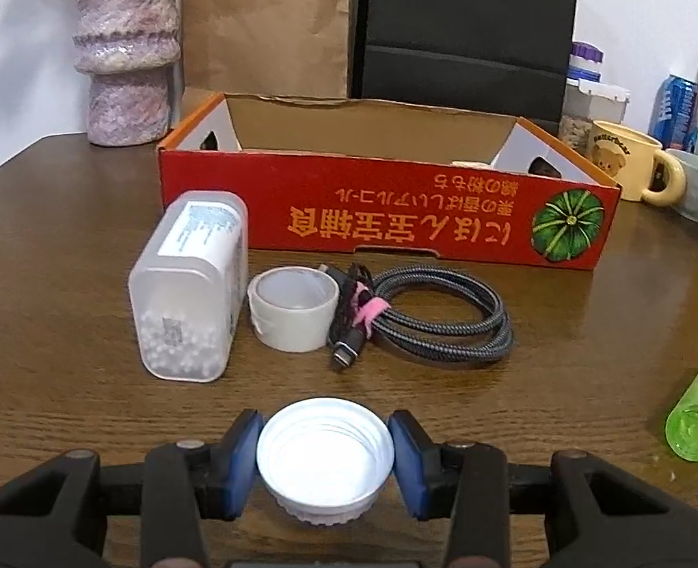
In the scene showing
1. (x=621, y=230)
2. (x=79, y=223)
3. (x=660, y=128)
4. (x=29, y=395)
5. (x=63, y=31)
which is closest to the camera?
(x=29, y=395)

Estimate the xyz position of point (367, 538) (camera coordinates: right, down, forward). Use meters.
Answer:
(0.007, 0.091, 0.167)

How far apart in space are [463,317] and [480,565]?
241mm

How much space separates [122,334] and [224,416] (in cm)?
8.5

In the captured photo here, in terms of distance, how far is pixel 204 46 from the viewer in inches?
22.03

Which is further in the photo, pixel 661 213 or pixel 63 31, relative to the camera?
pixel 63 31

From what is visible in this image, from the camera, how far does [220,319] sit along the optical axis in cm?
21.5

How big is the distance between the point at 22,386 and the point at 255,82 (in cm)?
46.9

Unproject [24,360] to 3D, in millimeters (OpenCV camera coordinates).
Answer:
(-169, 39, 226)

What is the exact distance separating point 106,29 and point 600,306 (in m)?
0.549

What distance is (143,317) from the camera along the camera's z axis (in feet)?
0.669

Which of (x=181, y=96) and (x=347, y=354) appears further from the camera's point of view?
(x=181, y=96)

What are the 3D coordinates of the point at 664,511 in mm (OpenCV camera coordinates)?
(55, 39, 69)

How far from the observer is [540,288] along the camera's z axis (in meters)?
0.336

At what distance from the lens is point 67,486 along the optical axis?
0.076 metres

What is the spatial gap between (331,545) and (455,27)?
0.540m

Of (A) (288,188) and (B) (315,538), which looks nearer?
(B) (315,538)

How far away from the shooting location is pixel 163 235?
0.218 metres

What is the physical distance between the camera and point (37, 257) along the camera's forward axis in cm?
31.7

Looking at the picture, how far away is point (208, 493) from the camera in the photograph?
0.094m

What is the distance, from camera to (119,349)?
244mm

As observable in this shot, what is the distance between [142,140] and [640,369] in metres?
0.560

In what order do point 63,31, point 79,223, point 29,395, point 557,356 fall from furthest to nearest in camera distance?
point 63,31
point 79,223
point 557,356
point 29,395
